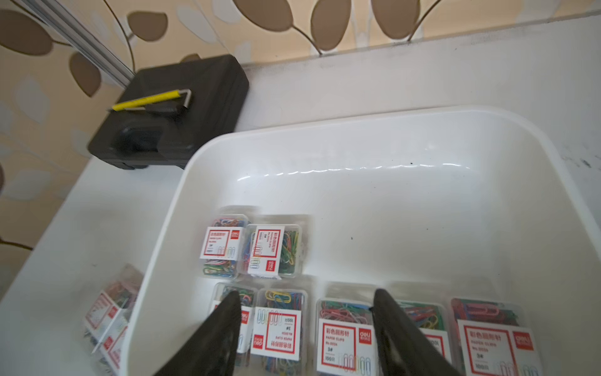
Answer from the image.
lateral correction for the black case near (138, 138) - Left.
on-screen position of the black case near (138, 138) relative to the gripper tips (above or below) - Above.
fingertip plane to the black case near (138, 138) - 28.6 cm.
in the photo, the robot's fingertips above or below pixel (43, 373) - Above.
